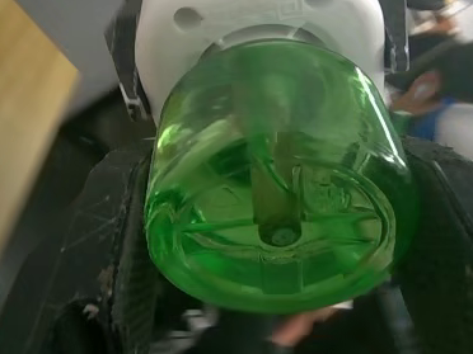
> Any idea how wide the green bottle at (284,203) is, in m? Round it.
Around 0.04 metres across.
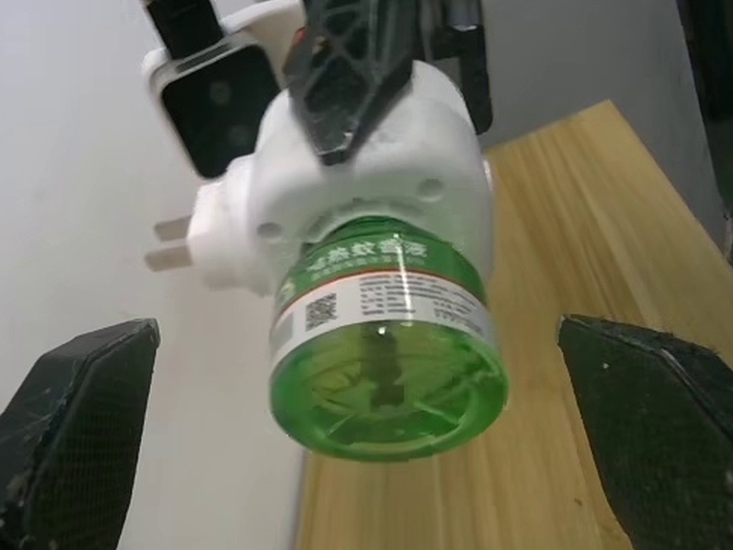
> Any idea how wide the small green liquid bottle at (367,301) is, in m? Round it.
Around 0.04 metres across.
